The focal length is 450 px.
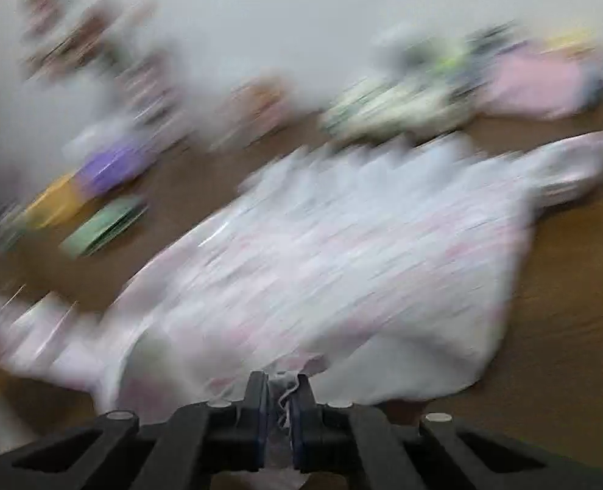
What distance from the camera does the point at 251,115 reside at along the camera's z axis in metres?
0.853

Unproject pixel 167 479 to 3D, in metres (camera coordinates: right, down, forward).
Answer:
(-0.021, 0.036, 0.062)

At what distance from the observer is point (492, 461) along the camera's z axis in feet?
0.237

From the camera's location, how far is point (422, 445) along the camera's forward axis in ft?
0.263

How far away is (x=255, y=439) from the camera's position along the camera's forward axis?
8.8cm

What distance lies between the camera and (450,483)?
0.219ft

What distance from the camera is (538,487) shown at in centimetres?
5.7

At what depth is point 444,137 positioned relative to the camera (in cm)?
53.6

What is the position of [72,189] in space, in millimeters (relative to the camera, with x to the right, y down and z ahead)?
(-509, -134, 920)

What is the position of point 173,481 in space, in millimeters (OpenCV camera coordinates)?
(-20, 36, 61)

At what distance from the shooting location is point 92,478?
2.37 inches

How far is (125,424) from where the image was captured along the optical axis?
0.080 meters
